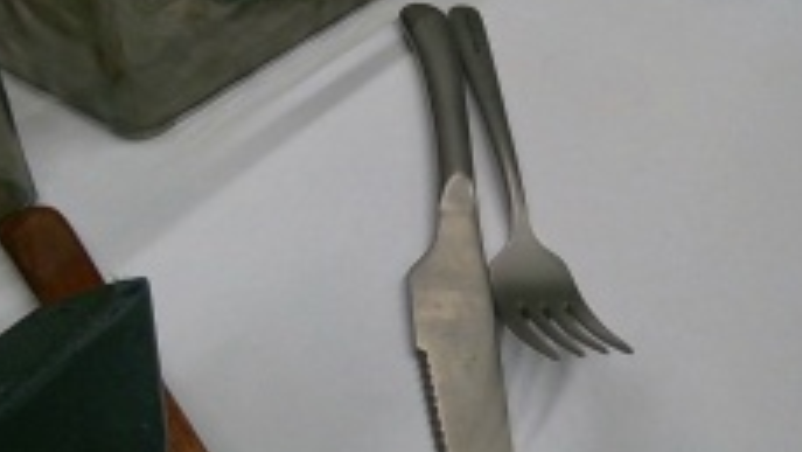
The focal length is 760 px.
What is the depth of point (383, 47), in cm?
28.0
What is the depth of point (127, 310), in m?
0.076
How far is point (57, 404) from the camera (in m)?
0.065
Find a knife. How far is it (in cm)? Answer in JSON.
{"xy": [453, 327], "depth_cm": 18.8}
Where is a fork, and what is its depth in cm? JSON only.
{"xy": [537, 296], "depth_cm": 19.9}
